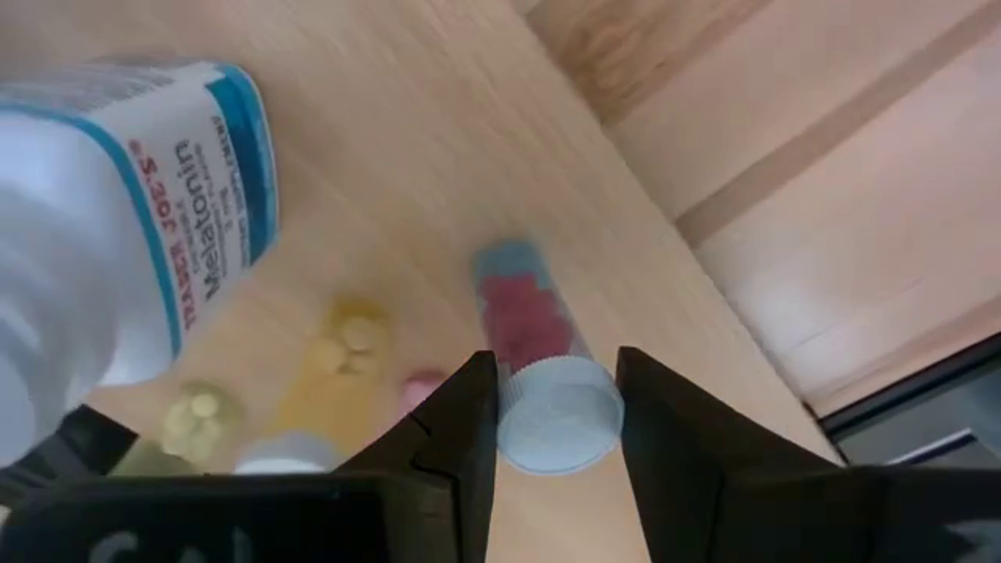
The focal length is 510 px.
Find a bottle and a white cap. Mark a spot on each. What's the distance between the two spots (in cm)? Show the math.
Bottle: at (141, 193), depth: about 8.2 cm
White cap: at (560, 399), depth: about 9.3 cm
Difference in the image plane: about 7.8 cm
Depth difference = 9.3 - 8.2 = 1.1 cm
Total distance = sqrt(difference in the image plane^2 + depth difference^2) = sqrt(7.8^2 + 1.1^2) = 7.9 cm
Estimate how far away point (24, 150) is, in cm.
6.8
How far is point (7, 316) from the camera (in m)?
0.061
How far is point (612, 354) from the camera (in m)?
0.166
